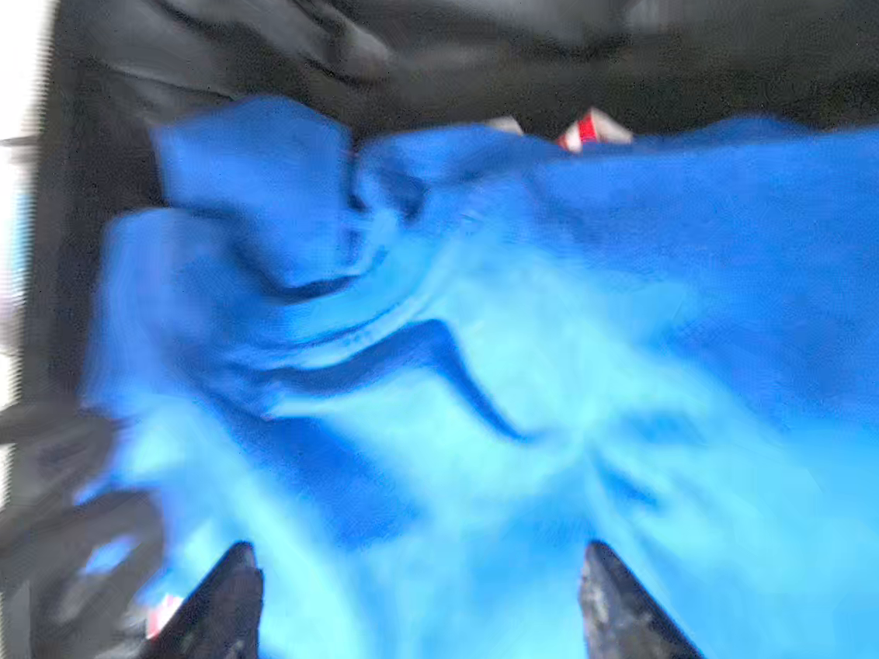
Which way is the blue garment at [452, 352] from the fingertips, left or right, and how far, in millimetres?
right: 17 mm

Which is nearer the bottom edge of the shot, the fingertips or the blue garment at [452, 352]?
the fingertips

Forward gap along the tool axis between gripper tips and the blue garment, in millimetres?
~82 mm

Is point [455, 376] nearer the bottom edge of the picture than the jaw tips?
no

